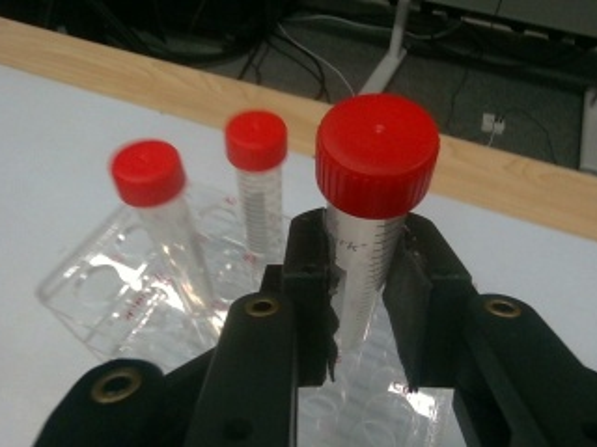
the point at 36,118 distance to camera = 342 millimetres
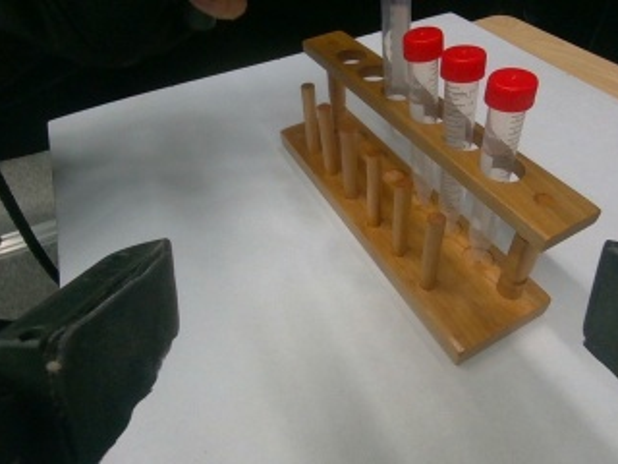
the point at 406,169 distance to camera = 320 millimetres
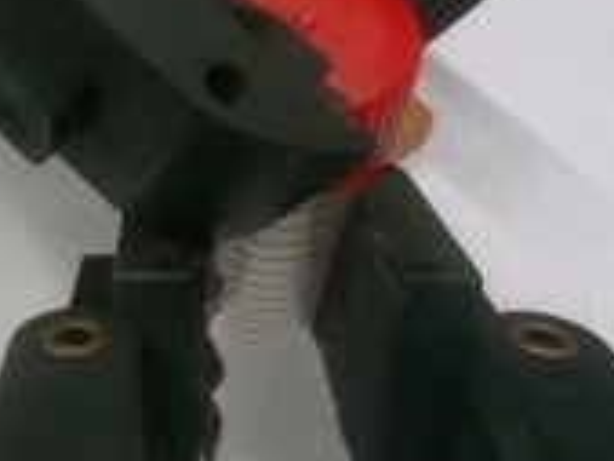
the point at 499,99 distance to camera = 292 millimetres
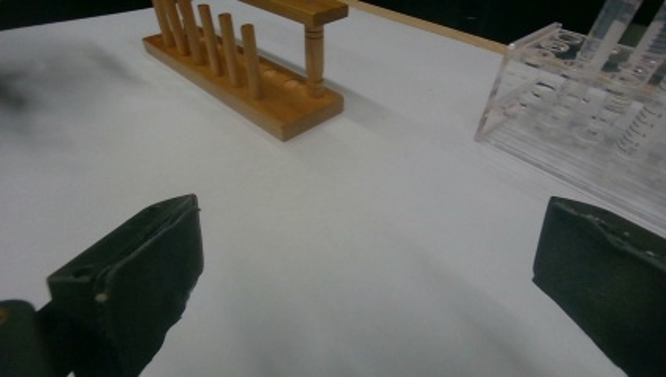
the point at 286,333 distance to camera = 152 millimetres
